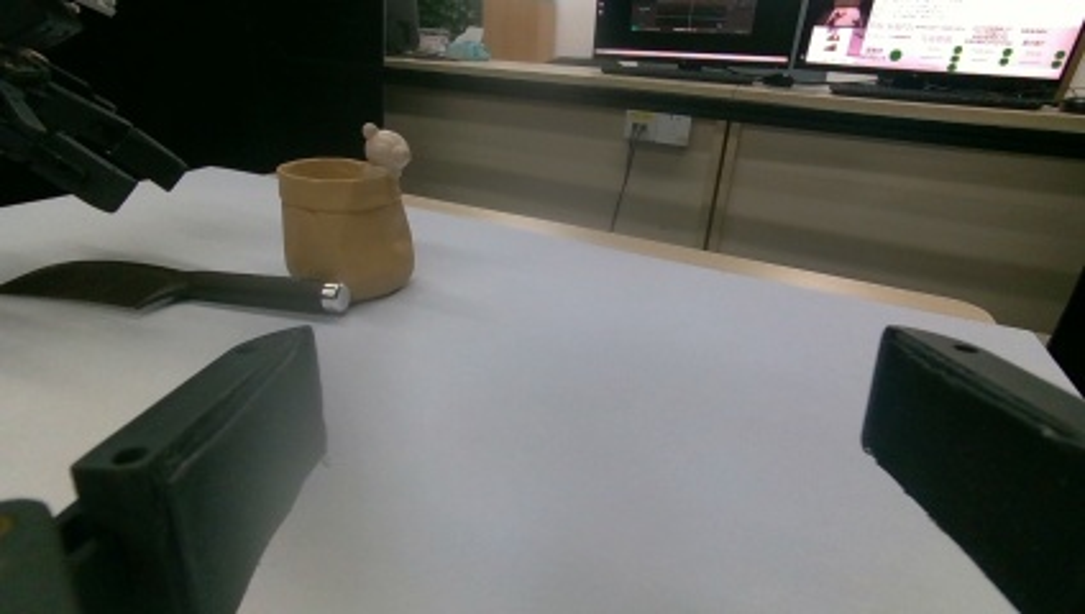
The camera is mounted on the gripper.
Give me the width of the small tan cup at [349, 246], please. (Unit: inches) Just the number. 3.0
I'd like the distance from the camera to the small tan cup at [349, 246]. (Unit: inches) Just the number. 13.3
